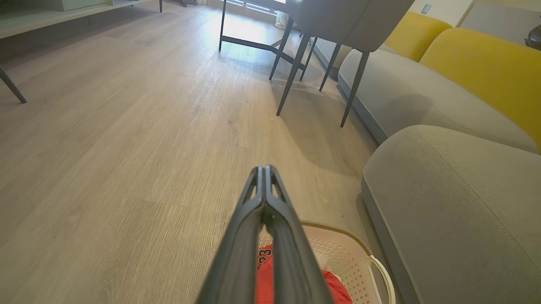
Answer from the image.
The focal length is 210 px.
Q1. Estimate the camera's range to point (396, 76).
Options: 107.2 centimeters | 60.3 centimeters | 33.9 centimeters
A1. 107.2 centimeters

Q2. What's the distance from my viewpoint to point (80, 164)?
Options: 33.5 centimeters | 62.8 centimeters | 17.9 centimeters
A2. 62.8 centimeters

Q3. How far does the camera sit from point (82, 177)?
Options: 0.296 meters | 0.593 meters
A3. 0.593 meters

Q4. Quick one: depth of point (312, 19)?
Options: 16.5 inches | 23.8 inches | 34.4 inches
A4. 34.4 inches

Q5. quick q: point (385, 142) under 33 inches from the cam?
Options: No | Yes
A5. Yes

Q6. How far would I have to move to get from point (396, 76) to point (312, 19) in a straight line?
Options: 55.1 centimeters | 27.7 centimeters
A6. 55.1 centimeters

